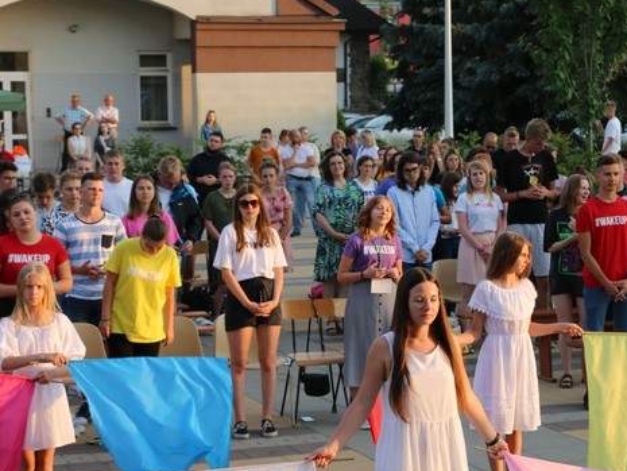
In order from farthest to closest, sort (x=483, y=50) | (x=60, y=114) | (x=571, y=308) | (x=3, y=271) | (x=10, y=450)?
(x=483, y=50) → (x=60, y=114) → (x=571, y=308) → (x=3, y=271) → (x=10, y=450)

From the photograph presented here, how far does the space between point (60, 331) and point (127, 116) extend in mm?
28120

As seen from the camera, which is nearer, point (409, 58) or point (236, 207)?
point (236, 207)

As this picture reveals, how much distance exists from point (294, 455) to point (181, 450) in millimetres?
2413

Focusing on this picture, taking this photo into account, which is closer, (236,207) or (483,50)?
(236,207)

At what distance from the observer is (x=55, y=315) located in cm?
943

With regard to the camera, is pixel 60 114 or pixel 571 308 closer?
pixel 571 308

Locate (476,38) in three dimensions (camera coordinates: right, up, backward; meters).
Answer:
(4.85, 5.85, -44.54)

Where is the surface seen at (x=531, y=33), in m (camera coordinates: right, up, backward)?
(6.44, 5.96, -44.08)

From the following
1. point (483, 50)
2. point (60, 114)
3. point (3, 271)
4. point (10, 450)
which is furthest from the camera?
point (483, 50)

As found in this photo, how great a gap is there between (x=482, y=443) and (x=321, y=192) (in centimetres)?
472

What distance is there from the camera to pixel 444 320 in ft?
24.7

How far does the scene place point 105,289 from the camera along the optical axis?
1136cm

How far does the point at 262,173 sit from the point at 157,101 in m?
22.2

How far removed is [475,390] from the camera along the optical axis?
9.76 meters

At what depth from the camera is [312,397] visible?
44.4 ft

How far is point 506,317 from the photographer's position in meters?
9.75

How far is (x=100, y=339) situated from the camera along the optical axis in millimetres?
11265

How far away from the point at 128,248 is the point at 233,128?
2487cm

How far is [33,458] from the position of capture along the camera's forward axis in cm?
890

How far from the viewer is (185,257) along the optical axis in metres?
17.2

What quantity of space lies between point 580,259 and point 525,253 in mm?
3936

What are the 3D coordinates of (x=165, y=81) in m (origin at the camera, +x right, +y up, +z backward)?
(-3.68, 3.82, -37.46)
